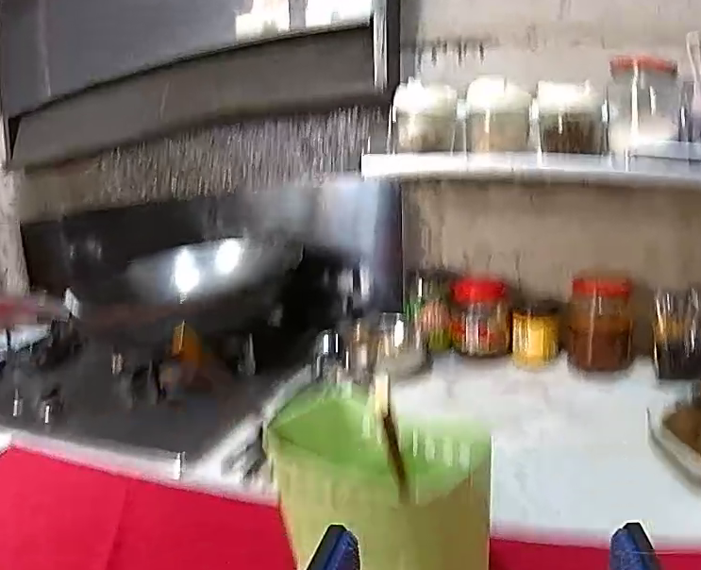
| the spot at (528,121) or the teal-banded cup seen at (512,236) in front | No teal-banded cup in this image. |
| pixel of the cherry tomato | Not in the image. |
| dist the spot at (7,568) to the spot at (484,116) | 72.6 centimetres. |
| depth reading for the spot at (195,58) | 90.8 centimetres. |
| pixel of the holder | (390,505) |
